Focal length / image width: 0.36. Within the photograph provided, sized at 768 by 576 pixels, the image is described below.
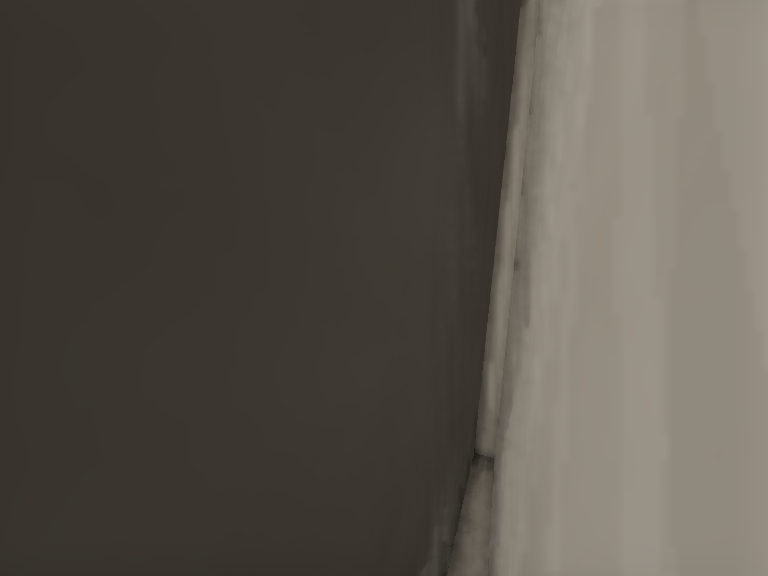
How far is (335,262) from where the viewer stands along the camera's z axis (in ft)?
0.555

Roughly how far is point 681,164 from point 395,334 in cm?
23.0

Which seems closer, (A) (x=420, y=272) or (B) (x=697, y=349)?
(B) (x=697, y=349)

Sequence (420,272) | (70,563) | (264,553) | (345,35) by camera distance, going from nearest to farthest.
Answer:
(70,563) → (264,553) → (345,35) → (420,272)

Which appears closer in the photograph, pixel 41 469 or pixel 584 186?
pixel 41 469

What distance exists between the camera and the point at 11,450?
0.061 m

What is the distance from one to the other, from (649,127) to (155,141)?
130 mm

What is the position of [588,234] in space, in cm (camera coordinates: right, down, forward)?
(8.9, -2.3, 13.2)

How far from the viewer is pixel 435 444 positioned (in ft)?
1.752

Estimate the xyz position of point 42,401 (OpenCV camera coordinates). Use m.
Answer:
(-0.073, 0.024, 0.065)

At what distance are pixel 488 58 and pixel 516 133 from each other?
150.6cm

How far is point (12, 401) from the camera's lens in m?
0.061

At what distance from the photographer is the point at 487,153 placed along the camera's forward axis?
35.76 inches

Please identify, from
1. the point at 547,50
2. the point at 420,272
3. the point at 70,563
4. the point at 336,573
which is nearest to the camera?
the point at 70,563

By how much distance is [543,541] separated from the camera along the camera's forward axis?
16.1 centimetres

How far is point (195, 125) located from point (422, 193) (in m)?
0.249

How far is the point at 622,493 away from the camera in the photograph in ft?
0.243

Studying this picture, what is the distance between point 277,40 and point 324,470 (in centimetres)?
21.2

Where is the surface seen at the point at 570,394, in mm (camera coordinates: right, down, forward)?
(83, 47, 135)

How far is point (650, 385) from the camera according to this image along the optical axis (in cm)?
6.6

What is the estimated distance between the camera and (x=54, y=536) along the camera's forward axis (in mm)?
69

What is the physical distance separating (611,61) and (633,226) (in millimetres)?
88

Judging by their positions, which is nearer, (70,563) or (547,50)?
(70,563)
